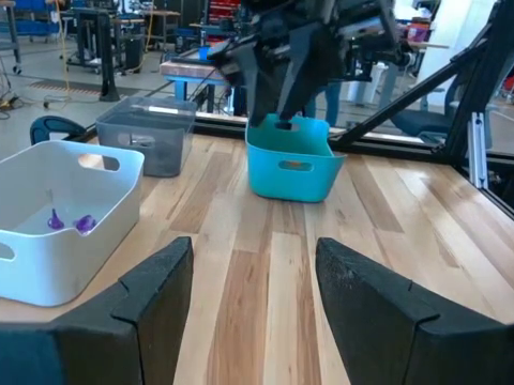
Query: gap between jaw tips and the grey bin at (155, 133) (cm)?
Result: 43.8 cm.
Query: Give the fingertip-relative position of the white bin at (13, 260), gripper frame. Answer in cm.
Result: 18.3 cm to the left, 8.9 cm down, 14.7 cm forward.
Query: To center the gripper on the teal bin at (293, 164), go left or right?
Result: Right.
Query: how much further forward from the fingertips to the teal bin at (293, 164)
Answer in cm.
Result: 37.8 cm.
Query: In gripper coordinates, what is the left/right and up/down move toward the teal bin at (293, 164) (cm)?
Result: 8.4 cm to the right, 7.0 cm down.
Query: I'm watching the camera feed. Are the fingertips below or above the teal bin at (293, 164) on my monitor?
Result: Below.
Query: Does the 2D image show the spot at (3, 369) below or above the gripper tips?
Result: Below.
